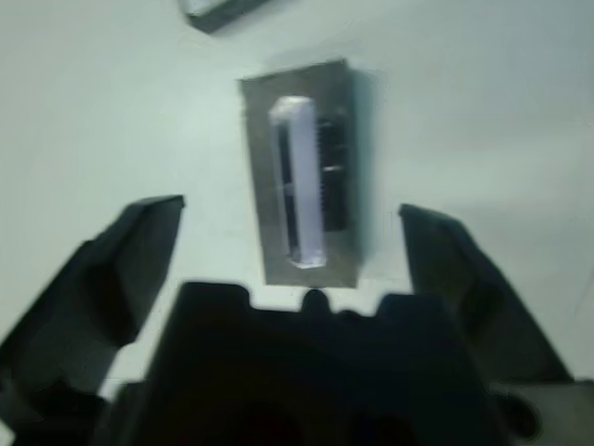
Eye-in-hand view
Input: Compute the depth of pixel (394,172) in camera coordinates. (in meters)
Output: I'd estimate 0.166 meters.
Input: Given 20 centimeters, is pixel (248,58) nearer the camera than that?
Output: yes
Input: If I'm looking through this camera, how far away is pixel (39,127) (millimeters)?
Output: About 233 millimeters from the camera.
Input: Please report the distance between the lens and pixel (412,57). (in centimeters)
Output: It's about 15.1 centimeters away.
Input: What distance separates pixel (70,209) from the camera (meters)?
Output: The camera is 0.244 meters from pixel (70,209).
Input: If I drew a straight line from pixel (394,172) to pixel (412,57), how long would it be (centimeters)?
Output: Looks like 5.5 centimeters.
